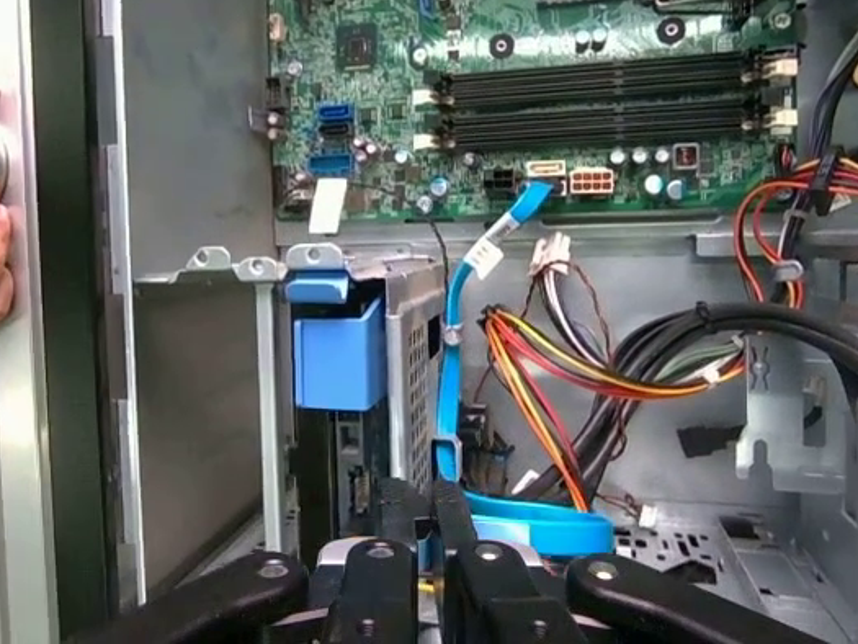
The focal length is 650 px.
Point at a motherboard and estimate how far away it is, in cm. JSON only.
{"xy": [484, 30], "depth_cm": 30.9}
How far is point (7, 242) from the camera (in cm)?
40.3
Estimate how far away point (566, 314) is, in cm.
28.9
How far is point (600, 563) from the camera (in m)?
0.11
